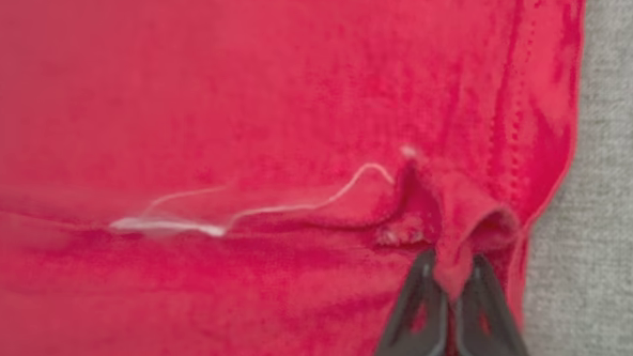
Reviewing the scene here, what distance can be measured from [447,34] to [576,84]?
0.102ft

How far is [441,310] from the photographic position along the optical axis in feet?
0.28

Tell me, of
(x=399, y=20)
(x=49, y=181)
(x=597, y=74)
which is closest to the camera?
(x=597, y=74)

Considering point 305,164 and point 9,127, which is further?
point 9,127

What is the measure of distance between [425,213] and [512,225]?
0.71 inches

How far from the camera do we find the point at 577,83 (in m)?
0.10

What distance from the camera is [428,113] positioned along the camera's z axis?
0.11 meters

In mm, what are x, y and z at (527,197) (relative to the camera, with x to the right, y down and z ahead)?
(40, 4, 95)

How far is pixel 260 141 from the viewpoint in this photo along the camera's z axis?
125 mm

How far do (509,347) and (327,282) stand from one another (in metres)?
0.04

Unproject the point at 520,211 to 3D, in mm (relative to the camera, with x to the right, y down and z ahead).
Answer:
(38, 6, 95)

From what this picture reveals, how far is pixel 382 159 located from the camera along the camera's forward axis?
0.11 metres

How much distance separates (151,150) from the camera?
13.7 centimetres

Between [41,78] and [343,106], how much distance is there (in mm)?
92

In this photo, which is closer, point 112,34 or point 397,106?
point 397,106

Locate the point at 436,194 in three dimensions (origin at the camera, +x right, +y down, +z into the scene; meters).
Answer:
(0.023, 0.003, 0.098)

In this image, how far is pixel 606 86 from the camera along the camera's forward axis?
9.9cm

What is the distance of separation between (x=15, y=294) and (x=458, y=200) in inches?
4.20

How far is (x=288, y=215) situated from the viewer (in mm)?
112

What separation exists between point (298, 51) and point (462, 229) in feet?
0.21

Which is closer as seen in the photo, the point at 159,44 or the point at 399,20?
the point at 399,20

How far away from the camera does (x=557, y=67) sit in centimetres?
10.2

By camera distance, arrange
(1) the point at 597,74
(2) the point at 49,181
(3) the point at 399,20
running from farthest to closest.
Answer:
(2) the point at 49,181
(3) the point at 399,20
(1) the point at 597,74
